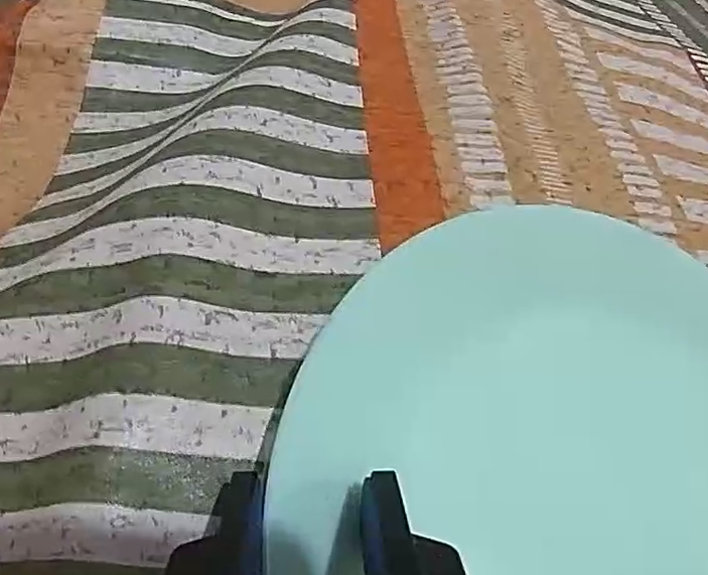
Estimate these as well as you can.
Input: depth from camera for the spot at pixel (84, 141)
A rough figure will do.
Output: 21 cm
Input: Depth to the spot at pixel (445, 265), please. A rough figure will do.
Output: 15 cm
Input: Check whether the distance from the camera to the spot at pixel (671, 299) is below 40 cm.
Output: Yes
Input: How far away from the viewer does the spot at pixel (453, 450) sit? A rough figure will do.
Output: 13 cm
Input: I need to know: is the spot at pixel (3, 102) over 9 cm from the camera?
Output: Yes
